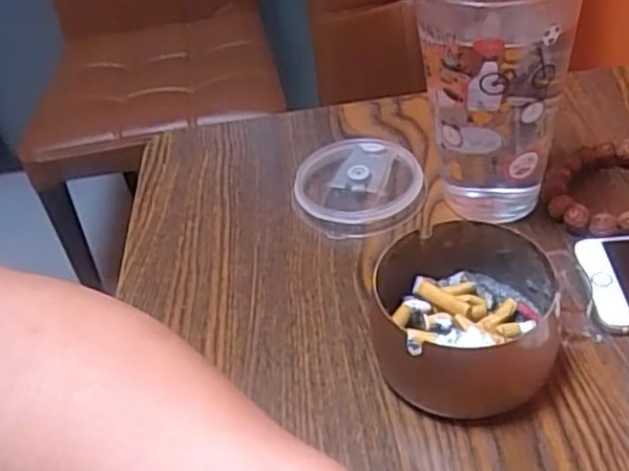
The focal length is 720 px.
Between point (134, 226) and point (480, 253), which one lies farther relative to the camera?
point (134, 226)

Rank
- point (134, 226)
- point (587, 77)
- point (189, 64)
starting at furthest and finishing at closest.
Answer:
point (189, 64) > point (587, 77) > point (134, 226)

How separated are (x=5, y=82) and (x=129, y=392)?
1714 millimetres

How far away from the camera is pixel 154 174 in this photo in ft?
1.681

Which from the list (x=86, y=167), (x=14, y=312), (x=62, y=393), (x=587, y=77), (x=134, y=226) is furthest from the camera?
(x=86, y=167)

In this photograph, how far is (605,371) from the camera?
0.338 m

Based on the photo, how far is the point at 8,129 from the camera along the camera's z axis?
1.859 m

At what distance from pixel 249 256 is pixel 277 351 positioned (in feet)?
0.265

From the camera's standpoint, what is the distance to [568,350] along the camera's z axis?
13.68 inches

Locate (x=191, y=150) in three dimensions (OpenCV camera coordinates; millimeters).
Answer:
(-90, -63, 533)

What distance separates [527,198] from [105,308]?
262mm

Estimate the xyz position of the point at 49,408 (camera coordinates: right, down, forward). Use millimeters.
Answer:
(-96, 63, 271)

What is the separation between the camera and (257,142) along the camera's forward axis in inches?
20.77

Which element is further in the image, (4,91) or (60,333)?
(4,91)

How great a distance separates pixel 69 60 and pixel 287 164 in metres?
1.091

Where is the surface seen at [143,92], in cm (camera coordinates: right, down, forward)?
(-30.8, -25.8, 130.8)

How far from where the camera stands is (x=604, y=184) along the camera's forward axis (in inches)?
17.98

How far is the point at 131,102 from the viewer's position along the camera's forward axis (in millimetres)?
1332

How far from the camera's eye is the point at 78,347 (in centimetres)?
28.8

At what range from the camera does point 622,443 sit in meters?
0.310

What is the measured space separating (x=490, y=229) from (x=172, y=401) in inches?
6.96

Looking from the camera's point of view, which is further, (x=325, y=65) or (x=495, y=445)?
(x=325, y=65)

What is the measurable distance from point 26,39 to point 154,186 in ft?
4.531
